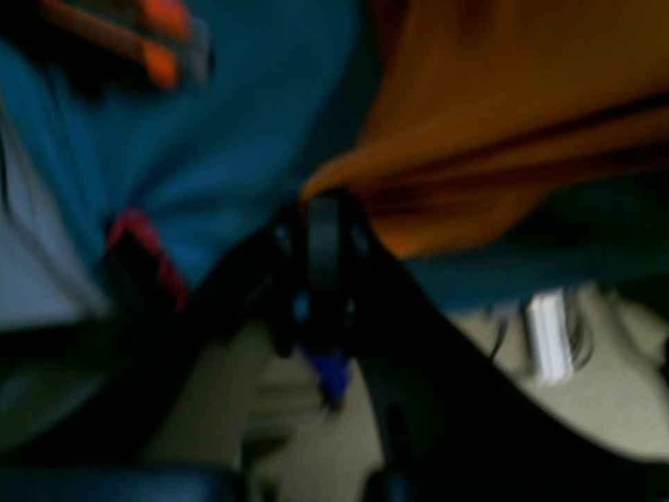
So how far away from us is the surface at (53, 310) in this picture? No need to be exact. Approximately 24 centimetres.
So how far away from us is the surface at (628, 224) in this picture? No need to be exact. Approximately 16 centimetres.
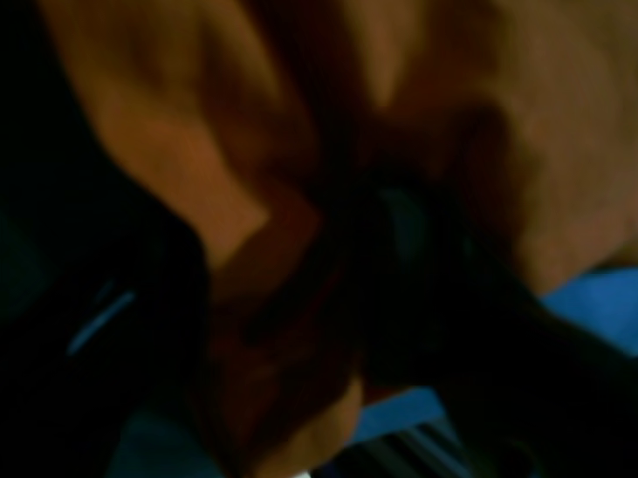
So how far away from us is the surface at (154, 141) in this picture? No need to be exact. Approximately 10 centimetres.
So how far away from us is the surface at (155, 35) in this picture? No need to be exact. Approximately 10 centimetres.
